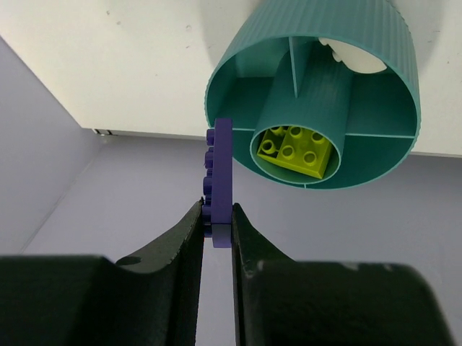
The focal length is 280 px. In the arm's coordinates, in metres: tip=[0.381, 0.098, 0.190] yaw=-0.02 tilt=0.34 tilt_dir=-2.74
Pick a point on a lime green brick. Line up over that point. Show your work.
Lime green brick: pixel (297, 149)
Where the gripper would land: (284, 40)
Gap right in the picture ~ 0.033 m
Gap up in the picture ~ -0.024 m
Picture right, in the arm's axes = (cos(yaw), sin(yaw)) = (cos(-0.02), sin(-0.02)) = (1.000, -0.020)
Picture up, in the arm's axes = (-sin(yaw), cos(yaw)) = (0.020, 1.000)
Move = gap right * picture right + gap up * picture up = 0.033 * (1.000, -0.020) + (-0.024) * (0.020, 1.000) = (0.033, -0.025) m
New position = tip + move = (0.381, 0.098) + (0.033, -0.025) = (0.414, 0.073) m
Length of the move = sqrt(0.033**2 + (-0.025)**2) = 0.041 m
Lined up before moving (within 0.02 m)? 0.041 >= 0.02, so no
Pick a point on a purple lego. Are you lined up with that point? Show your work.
Purple lego: pixel (217, 208)
Where the gripper would land: (284, 40)
Gap right in the picture ~ 0.004 m
Gap up in the picture ~ 0.018 m, ignoring height (the point only appears below the landing spot because of the viewpoint)
Picture right, in the arm's axes = (cos(yaw), sin(yaw)) = (cos(-0.02), sin(-0.02)) = (1.000, -0.020)
Picture up, in the arm's axes = (-sin(yaw), cos(yaw)) = (0.020, 1.000)
Move = gap right * picture right + gap up * picture up = 0.004 * (1.000, -0.020) + 0.018 * (0.020, 1.000) = (0.004, 0.018) m
New position = tip + move = (0.381, 0.098) + (0.004, 0.018) = (0.385, 0.116) m
Length of the move = sqrt(0.004**2 + 0.018**2) = 0.018 m
Lined up (within 0.02 m)? 0.018 < 0.02, so yes
